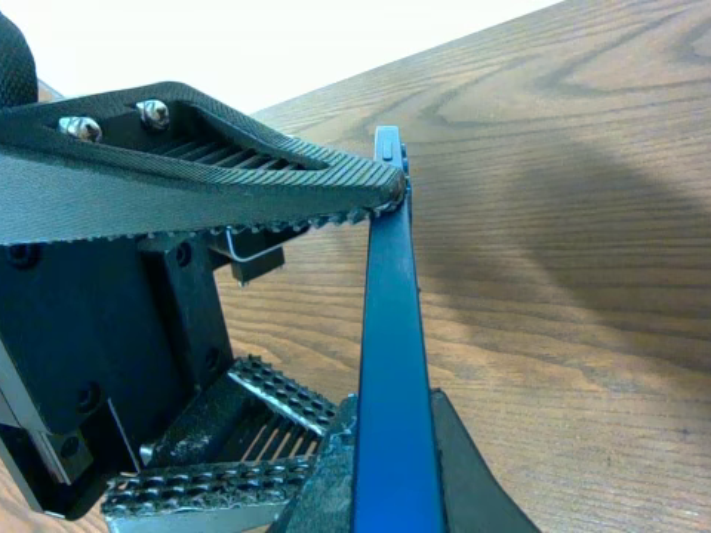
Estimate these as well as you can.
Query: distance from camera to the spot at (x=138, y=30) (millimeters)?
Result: It's 593 mm away.
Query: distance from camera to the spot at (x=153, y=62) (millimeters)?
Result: It's 635 mm away.
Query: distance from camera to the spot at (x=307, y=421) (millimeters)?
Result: It's 147 mm away.
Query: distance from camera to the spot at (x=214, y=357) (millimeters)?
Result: It's 164 mm away.
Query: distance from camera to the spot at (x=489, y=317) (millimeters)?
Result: It's 315 mm away.
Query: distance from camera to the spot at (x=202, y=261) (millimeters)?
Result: It's 153 mm away.
